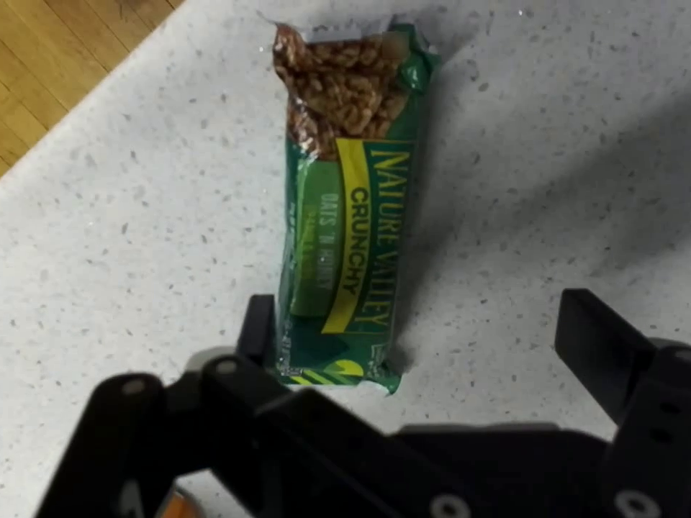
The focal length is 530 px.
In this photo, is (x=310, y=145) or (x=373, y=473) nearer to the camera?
(x=373, y=473)

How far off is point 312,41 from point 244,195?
62mm

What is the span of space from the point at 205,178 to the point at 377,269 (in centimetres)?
6.8

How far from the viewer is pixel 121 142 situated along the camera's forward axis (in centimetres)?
17.5

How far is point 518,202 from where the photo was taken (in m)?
0.19

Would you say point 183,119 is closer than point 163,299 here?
Yes

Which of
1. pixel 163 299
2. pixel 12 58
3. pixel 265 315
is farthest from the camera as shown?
pixel 12 58

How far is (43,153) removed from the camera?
0.576 ft

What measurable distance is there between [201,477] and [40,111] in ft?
3.33

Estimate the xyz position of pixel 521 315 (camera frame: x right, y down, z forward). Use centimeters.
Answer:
(6.7, 2.2, 20.6)

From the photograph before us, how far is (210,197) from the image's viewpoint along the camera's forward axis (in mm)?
184

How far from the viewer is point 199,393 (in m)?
0.11

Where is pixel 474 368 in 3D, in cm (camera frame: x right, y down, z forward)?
(5.2, 4.4, 21.5)

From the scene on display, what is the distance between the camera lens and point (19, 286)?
195 millimetres

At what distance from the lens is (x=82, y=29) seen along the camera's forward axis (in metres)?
0.95

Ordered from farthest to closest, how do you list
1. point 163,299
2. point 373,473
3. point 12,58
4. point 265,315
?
point 12,58, point 163,299, point 265,315, point 373,473

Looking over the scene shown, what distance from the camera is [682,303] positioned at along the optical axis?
0.21m

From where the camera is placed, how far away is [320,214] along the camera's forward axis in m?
0.16

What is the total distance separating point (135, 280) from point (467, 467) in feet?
0.49

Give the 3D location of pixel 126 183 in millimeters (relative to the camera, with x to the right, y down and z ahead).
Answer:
(-77, -26, 181)

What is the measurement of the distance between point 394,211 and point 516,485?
95mm

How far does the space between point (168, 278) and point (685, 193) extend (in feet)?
0.61

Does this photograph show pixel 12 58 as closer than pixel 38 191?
No
